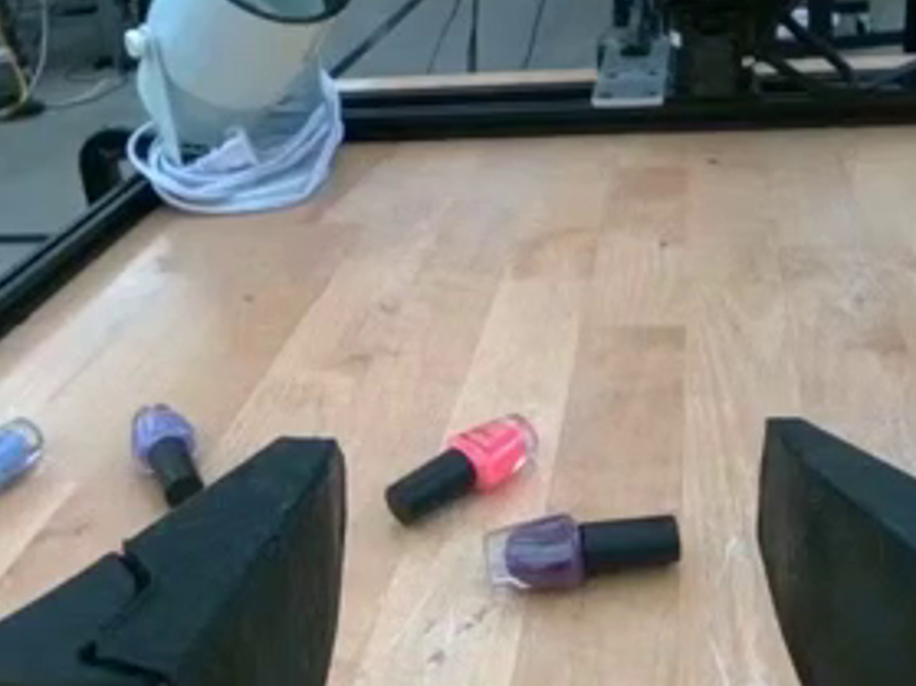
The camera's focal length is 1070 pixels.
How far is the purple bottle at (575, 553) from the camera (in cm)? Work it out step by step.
Physical size ≈ 6.2 cm
Opposite edges: (487, 553), (677, 553)
Size in the image = 677 - 487 = 190 px
Depth = focal length * physical size / size in the image = 1070 * 6.2 / 190 = 34.9 cm
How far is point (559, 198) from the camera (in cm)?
66.1
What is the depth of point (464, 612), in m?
0.343
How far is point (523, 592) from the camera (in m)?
0.347
